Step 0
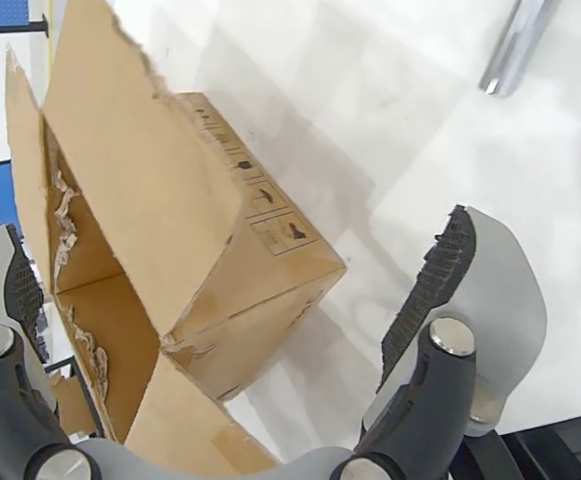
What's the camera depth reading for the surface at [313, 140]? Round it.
31 centimeters.

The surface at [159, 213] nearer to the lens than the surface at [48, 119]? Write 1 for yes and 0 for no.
1

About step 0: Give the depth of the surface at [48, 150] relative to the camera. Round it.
35 centimeters.

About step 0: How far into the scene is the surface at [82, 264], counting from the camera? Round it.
50 centimeters.

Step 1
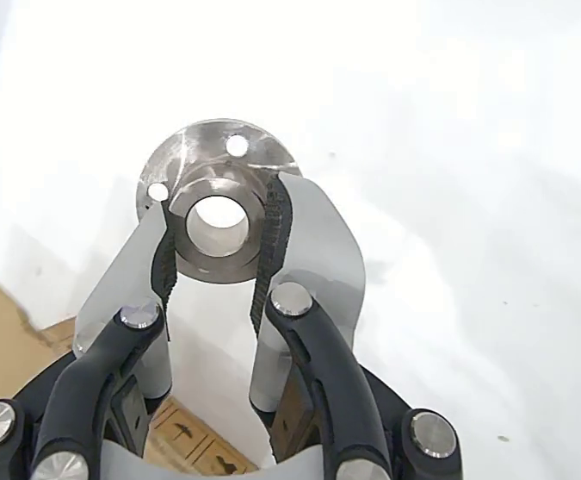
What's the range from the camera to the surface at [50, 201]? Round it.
37 centimeters.

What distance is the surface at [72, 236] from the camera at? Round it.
37 centimeters.

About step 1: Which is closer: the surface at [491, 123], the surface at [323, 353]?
The surface at [323, 353].

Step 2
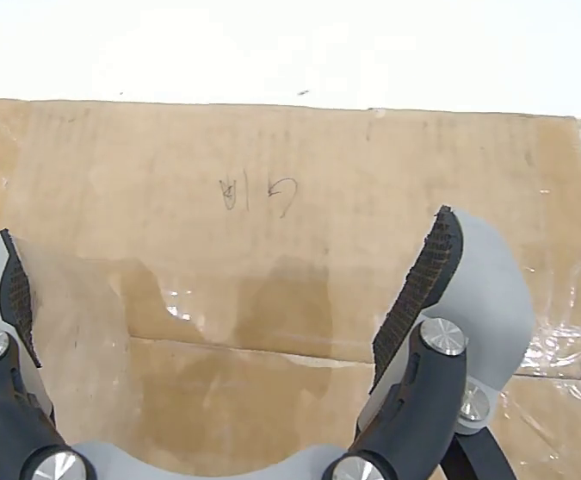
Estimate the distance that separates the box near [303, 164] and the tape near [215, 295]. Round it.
8 centimeters.

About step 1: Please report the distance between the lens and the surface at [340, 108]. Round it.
25 centimeters.

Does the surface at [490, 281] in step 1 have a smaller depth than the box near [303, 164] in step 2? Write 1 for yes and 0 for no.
0

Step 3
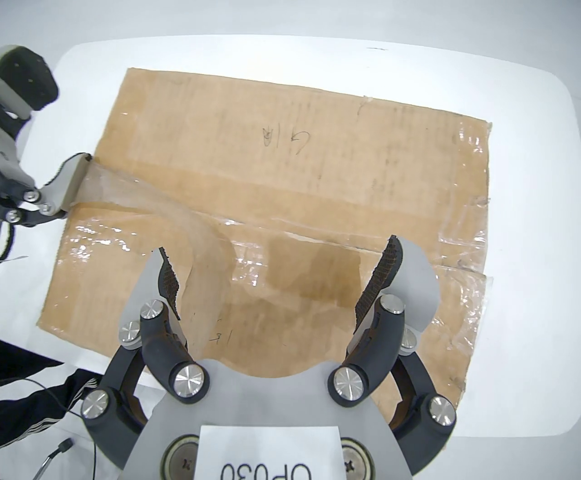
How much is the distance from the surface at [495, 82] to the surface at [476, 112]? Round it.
9 centimeters.

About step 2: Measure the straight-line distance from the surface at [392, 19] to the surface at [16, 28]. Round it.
40 centimeters.

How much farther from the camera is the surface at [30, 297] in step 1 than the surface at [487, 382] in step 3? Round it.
15 centimeters.

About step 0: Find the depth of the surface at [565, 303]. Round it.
22 centimeters.

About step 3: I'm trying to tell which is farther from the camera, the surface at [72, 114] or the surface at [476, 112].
The surface at [72, 114].

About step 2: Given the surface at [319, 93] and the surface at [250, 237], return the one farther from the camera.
The surface at [319, 93].

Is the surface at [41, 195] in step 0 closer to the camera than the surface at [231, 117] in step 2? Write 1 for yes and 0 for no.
0

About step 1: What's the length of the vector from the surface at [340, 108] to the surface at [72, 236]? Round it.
27 centimeters.

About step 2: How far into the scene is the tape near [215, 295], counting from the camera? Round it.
19 centimeters.

